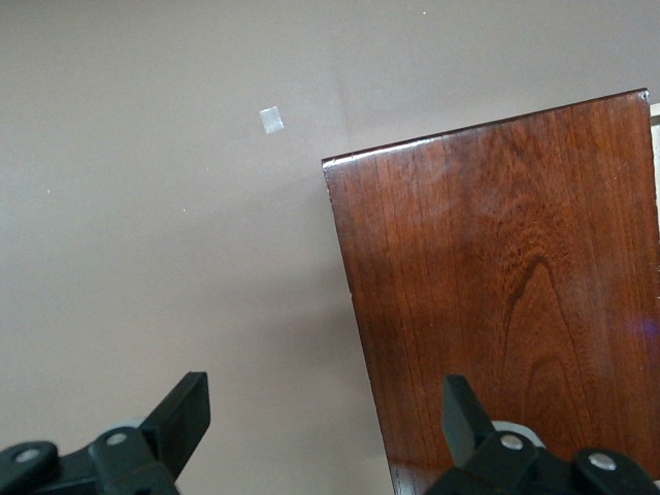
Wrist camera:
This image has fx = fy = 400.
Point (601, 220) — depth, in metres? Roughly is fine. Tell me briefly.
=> Along the camera's viewing axis, point (601, 220) is 0.32m out.
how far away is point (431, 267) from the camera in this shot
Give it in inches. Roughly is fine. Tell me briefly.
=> The camera sees point (431, 267) at a depth of 13in.
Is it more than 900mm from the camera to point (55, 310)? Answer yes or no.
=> no
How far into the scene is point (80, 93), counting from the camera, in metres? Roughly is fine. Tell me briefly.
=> The depth of point (80, 93) is 0.51m.
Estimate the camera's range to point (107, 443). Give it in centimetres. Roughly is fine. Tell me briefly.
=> The distance from the camera to point (107, 443) is 11cm.
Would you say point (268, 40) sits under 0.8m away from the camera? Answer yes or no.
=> yes
